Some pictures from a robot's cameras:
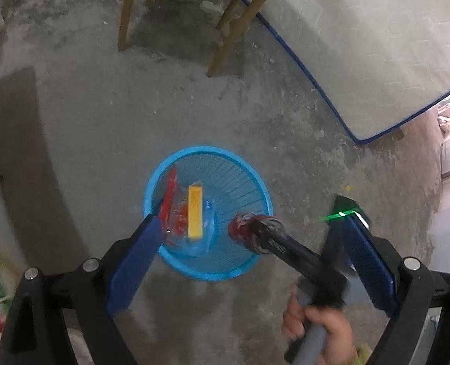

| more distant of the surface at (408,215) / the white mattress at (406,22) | surface at (408,215) |
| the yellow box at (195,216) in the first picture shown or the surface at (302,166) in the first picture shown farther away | surface at (302,166) in the first picture shown |
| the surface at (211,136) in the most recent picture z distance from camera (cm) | 74.2 |
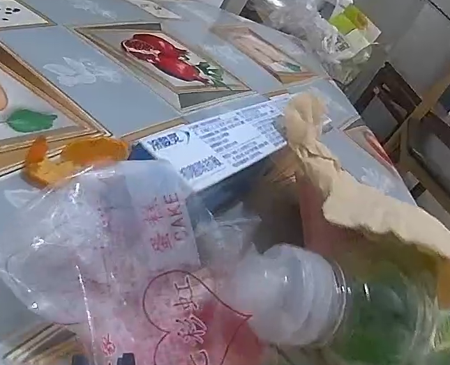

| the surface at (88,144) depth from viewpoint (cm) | 20.5 |
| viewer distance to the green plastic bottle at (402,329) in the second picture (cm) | 16.6 |
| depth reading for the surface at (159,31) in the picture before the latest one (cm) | 77.4 |
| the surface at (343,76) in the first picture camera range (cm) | 93.6 |
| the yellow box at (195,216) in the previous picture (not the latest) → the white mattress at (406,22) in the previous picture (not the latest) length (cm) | 107.1 |
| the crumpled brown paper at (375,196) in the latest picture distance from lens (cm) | 21.0 |
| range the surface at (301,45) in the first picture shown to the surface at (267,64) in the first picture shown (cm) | 23.8 |
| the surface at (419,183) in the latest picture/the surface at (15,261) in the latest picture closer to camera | surface at (15,261) in the latest picture |
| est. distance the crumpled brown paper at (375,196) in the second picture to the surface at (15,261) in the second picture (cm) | 16.8 |
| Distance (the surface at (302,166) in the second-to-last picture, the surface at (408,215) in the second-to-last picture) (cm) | 90.9 |
